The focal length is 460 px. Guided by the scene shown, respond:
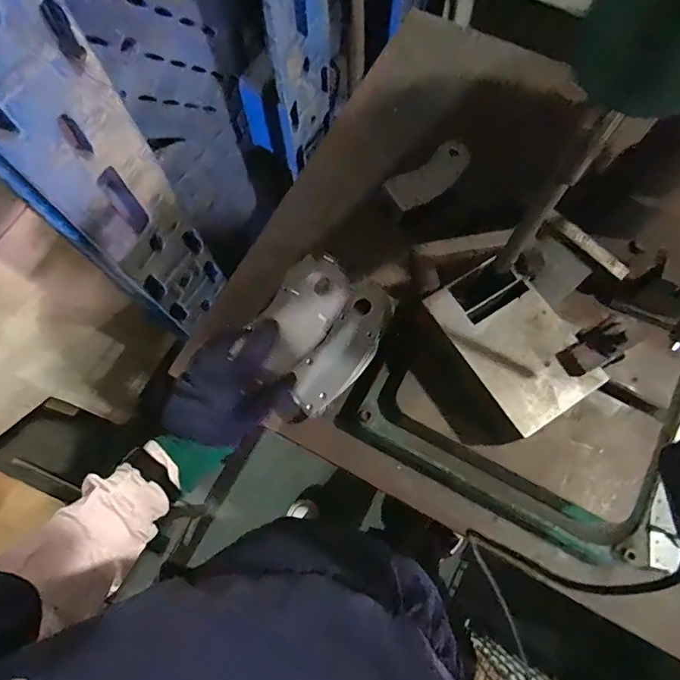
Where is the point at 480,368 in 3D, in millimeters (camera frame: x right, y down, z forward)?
(152, 31, 496)

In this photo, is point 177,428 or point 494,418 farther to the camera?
point 494,418

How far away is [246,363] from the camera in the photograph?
1.615 feet

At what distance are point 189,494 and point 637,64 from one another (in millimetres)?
491

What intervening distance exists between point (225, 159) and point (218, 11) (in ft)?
0.887

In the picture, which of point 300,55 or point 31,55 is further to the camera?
point 300,55

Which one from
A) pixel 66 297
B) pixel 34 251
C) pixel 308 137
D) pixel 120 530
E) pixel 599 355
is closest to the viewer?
pixel 120 530

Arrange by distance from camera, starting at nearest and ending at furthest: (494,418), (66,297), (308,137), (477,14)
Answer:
1. (494,418)
2. (66,297)
3. (308,137)
4. (477,14)

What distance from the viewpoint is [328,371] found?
568 millimetres

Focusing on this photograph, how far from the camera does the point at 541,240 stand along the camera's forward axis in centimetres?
58.4

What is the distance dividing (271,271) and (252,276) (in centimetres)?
3.2

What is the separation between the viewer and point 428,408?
56.4 centimetres

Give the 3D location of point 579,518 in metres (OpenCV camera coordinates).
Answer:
(0.282, 0.210, 0.533)

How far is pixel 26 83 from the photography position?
0.452m

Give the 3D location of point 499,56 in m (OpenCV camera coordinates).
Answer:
(0.265, -0.469, 0.773)

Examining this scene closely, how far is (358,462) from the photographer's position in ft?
2.014

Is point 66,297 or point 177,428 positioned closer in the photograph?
point 177,428

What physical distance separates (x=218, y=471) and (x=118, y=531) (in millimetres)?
107

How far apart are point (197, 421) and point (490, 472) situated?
0.350 metres

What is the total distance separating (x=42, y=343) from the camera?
0.853 meters

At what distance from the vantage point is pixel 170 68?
73.9 centimetres

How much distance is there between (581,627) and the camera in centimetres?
61.4

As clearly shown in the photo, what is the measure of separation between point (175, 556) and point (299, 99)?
791 millimetres
